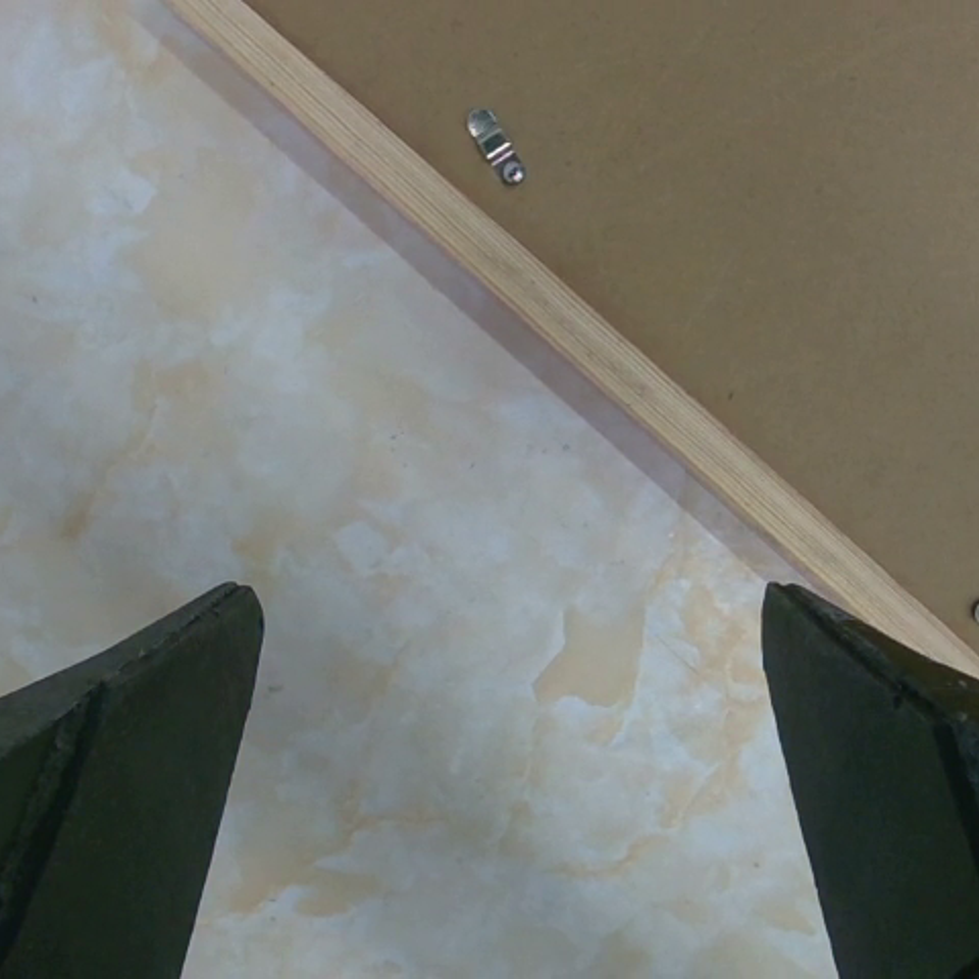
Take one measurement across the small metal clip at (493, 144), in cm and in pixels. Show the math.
Actual size ≈ 2.5 cm
Opposite edges: (475, 111), (516, 184)
Apparent size = sqrt((516 - 475)^2 + (184 - 111)^2) = 84 px
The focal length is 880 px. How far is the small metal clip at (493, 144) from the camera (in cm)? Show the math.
Distance = focal length * actual size / apparent size = 880 * 2.5 / 84 = 26.2 cm
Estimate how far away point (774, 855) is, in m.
0.272
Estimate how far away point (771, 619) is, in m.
0.145
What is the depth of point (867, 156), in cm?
25.3
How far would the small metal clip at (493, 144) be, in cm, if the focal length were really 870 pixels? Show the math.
Distance = focal length * actual size / apparent size = 870 * 2.5 / 84 = 25.9 cm
